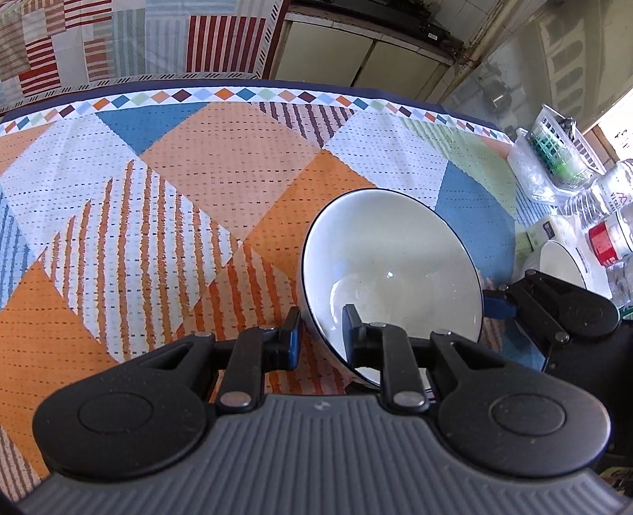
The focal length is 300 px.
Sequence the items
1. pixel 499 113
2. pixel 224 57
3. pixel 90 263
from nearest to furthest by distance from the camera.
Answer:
pixel 90 263 → pixel 499 113 → pixel 224 57

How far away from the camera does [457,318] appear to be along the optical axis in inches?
6.43

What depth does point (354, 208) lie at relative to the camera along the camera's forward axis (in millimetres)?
163

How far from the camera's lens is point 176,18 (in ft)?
2.056

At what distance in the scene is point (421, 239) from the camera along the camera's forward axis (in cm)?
17.9

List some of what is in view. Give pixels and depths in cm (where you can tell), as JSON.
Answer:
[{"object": "white bowl", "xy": [392, 258], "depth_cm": 18.1}, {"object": "table", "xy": [198, 166], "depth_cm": 21.7}, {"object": "red-lidded jar", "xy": [603, 242]}, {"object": "plastic basket", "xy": [554, 151], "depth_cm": 29.7}]

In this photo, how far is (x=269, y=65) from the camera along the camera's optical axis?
2.992 feet

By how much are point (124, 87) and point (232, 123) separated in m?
0.142

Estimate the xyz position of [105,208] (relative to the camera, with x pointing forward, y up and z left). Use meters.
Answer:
(0.177, 0.027, 0.161)

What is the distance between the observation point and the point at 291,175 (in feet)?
0.787

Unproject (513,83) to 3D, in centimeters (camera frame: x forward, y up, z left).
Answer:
(65.3, 48.7, -58.6)

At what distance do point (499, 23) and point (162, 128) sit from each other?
42.40 inches

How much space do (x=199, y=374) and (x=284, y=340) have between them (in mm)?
38

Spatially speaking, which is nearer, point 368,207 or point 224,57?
point 368,207

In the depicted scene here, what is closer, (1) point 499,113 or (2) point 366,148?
(2) point 366,148

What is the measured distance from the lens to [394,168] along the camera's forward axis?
0.285 m

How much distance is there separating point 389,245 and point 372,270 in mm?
19

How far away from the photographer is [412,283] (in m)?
0.182
